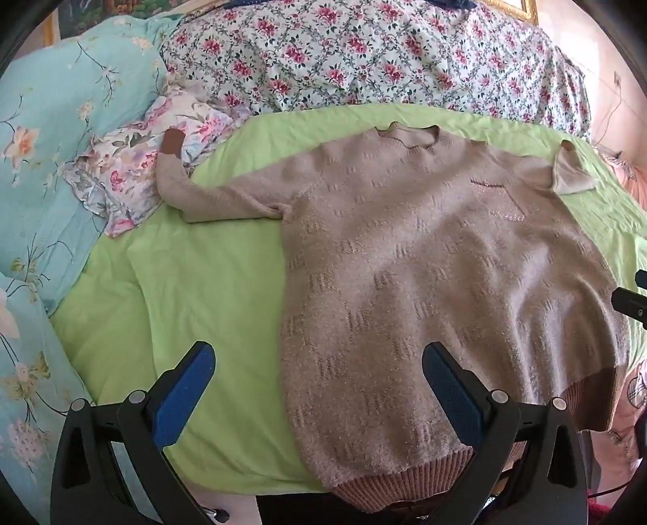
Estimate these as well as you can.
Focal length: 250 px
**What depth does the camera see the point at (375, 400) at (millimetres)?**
About 171 millimetres.

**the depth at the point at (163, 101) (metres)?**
Around 0.416 metres.

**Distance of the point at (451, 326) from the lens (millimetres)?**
The point at (451, 326) sits about 200 millimetres away.

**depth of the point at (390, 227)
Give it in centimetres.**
Depth: 26.0 centimetres.

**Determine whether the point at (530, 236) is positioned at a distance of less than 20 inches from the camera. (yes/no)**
Yes

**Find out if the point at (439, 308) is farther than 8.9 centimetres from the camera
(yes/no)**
Yes

